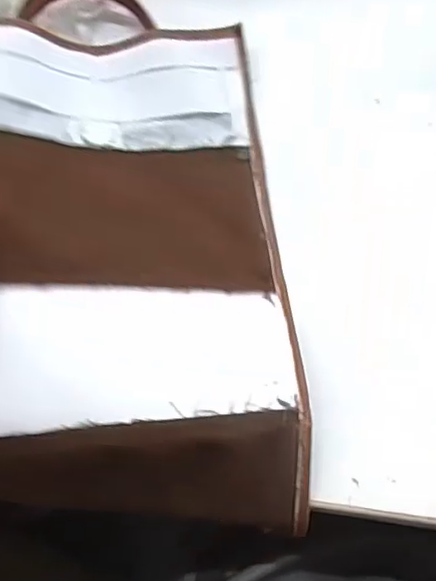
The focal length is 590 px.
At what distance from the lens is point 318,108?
49.4cm

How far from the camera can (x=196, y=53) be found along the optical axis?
514 millimetres

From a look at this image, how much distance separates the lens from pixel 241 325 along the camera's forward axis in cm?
40.7

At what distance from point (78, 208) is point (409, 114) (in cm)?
25.9

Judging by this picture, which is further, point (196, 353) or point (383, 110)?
point (383, 110)

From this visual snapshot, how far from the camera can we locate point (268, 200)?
18.53 inches

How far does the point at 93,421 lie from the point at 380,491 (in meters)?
0.190

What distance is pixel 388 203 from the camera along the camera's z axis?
462mm

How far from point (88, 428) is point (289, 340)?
14.0 centimetres

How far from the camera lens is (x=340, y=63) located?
0.506m

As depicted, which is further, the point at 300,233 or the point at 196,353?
the point at 300,233

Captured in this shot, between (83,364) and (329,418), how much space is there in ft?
0.519

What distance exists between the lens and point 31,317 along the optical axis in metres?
0.387

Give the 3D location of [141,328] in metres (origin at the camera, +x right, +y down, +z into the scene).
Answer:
(-0.045, 0.028, 0.395)

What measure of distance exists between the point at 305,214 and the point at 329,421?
162 millimetres

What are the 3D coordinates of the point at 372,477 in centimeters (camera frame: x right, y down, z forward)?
(10.5, 12.7, 37.9)

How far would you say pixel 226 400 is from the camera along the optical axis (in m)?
0.376

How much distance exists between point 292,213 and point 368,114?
0.103m

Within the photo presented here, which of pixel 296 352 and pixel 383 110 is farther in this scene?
pixel 383 110

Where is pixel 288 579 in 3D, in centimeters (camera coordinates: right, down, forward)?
(5.2, 22.3, 42.4)

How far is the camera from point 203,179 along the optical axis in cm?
47.8
